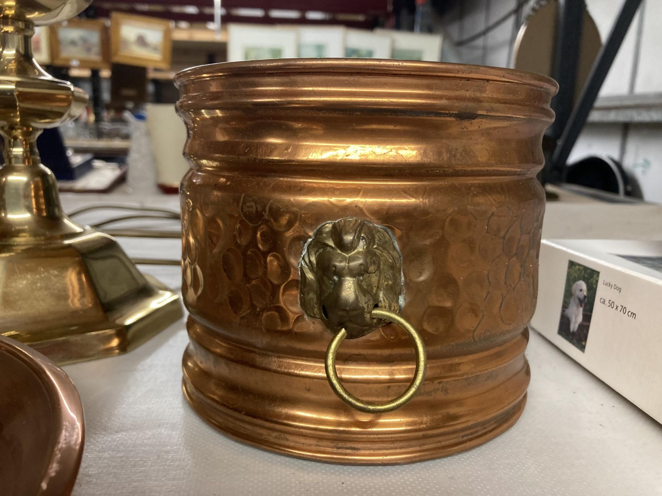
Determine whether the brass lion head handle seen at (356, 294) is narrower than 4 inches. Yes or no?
yes

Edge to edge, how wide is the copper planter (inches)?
~7.9 inches

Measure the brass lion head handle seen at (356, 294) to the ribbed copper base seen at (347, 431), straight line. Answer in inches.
~3.2 inches

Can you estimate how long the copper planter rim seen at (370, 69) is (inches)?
~7.0 inches

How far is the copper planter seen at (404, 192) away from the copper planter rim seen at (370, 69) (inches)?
~2.4 inches

